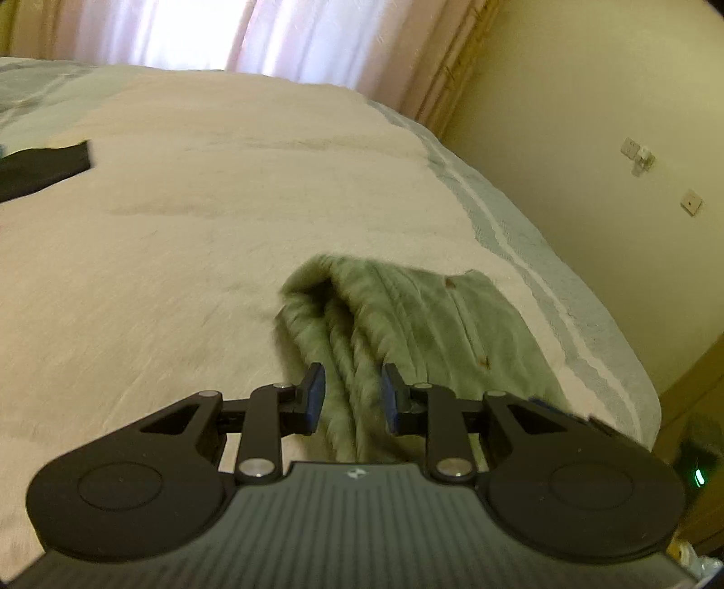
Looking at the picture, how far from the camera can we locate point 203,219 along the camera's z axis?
368mm

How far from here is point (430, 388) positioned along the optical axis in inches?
4.05

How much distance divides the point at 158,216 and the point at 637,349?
5.178ft

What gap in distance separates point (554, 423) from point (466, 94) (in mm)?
2119

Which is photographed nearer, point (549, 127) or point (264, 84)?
point (264, 84)

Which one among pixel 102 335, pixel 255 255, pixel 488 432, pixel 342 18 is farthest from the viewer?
pixel 342 18

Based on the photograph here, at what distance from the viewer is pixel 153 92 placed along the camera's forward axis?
62.8 centimetres

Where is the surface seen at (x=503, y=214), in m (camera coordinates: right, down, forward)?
(0.330, -0.182, 0.700)

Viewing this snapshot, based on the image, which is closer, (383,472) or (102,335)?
(383,472)

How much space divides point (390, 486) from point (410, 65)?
6.270 ft

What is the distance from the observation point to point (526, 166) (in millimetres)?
1443

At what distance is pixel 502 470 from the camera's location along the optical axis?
0.059 meters

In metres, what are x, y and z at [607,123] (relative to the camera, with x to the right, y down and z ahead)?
(1.094, -0.758, 1.036)

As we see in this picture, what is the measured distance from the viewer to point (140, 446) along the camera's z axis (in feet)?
0.197

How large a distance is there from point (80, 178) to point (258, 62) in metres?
1.225

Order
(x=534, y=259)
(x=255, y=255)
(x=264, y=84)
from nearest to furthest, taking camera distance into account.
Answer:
(x=255, y=255) → (x=534, y=259) → (x=264, y=84)

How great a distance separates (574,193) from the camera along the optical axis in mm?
1244

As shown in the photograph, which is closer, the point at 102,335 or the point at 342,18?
the point at 102,335

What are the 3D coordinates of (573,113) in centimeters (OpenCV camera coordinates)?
(100.2, -84.9, 116.9)

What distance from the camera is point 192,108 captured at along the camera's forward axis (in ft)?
1.991

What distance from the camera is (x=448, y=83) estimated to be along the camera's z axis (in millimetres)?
1618

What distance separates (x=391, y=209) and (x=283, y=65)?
4.064ft

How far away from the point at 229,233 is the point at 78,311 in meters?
0.194
